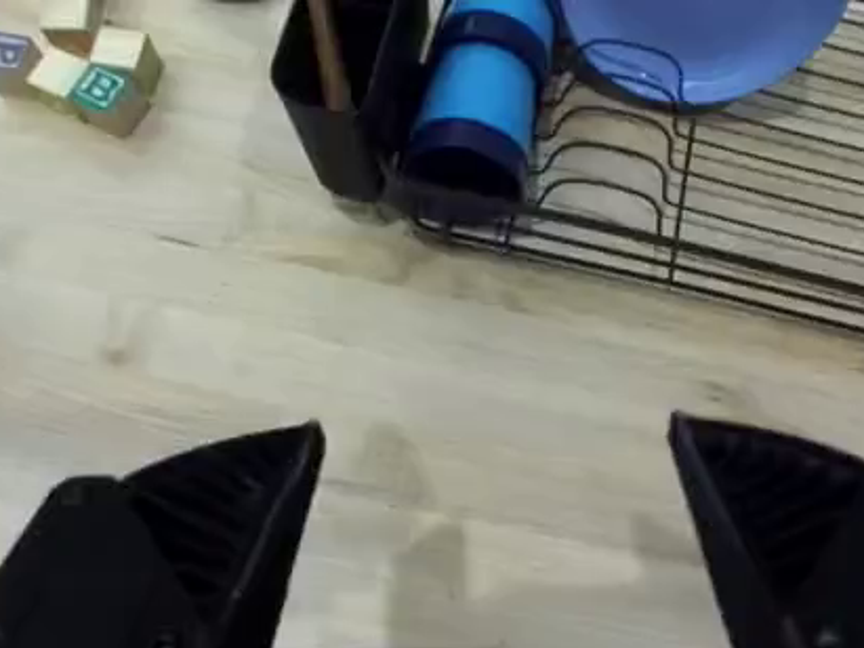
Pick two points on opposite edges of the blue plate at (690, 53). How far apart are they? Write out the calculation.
True size ≈ 14.6 cm
Opposite edges: (581, 54), (810, 54)
Size in the image = 810 − 581 = 229 px
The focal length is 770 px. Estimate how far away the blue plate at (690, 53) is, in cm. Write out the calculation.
Distance from the camera = focal length × true size ÷ size in the image = 770 × 14.6 ÷ 229 = 49.1 cm
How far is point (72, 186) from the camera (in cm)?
50.7
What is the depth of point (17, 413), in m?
0.461
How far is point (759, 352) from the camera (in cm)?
50.4
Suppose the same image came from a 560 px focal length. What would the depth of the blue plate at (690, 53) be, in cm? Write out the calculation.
Distance from the camera = focal length × true size ÷ size in the image = 560 × 14.6 ÷ 229 = 35.7 cm
